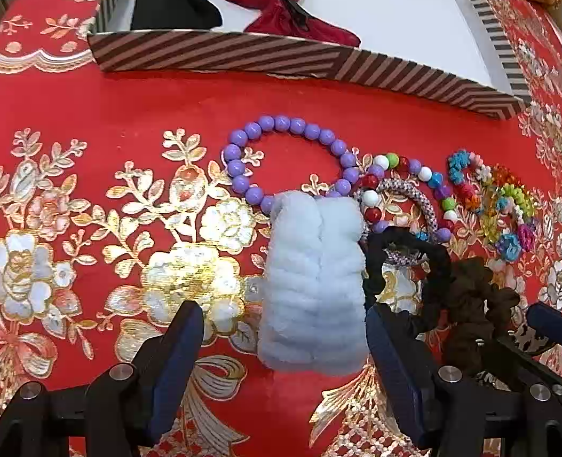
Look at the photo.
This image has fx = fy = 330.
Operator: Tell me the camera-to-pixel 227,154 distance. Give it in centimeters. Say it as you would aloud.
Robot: Seventeen centimetres.
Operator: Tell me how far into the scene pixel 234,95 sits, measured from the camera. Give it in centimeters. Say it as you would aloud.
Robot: Nineteen centimetres.
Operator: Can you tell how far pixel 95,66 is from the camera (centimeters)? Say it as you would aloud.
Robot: Seventeen centimetres.
